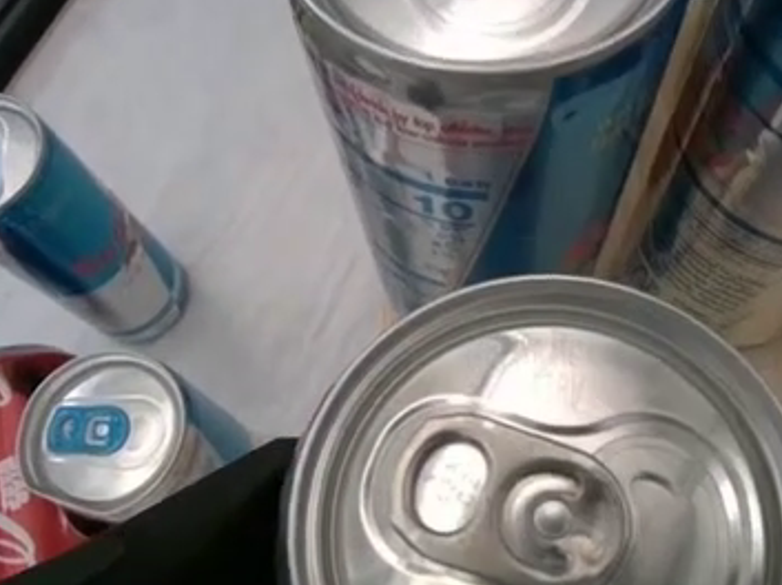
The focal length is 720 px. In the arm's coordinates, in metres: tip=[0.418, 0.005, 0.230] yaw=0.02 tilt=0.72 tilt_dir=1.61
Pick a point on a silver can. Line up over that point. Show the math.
Silver can: pixel (554, 517)
Where the gripper would land: (517, 466)
Error right in the picture: about 0.001 m
Error up in the picture: about -0.012 m
Picture right, in the arm's axes = (cos(yaw), sin(yaw)) = (cos(0.02), sin(0.02)) = (1.000, 0.020)
Picture up, in the arm's axes = (-sin(yaw), cos(yaw)) = (-0.020, 1.000)
Move = error right * picture right + error up * picture up = 0.001 * (1.000, 0.020) + (-0.012) * (-0.020, 1.000) = (0.001, -0.012) m
Goal = tip + move = (0.418, 0.005) + (0.001, -0.012) = (0.419, -0.007) m
Distance to move = sqrt(0.001^2 + (-0.012)^2) = 0.012 m
Lined up already (within 0.02 m)? 0.012 < 0.02, so yes
